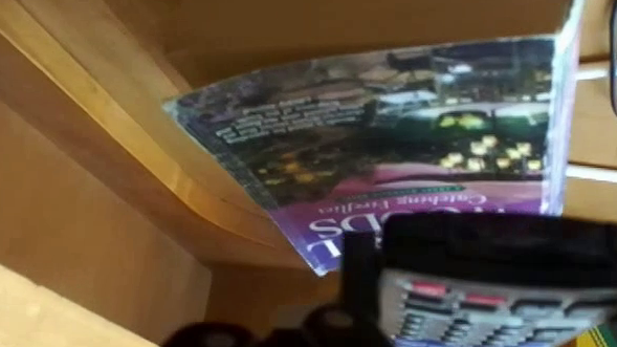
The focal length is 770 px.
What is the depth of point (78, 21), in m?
0.340
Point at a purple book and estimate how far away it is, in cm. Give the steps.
Pixel: (360, 136)
Edge pixels: (238, 180), (568, 125)
Size in the image = √((568 - 238)² + (180 - 125)²) = 335 px
Real size ≈ 10.7 cm
Distance = focal length · real size / size in the image = 770 · 10.7 / 335 = 24.6 cm
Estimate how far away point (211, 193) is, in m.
0.501
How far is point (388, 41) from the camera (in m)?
0.192
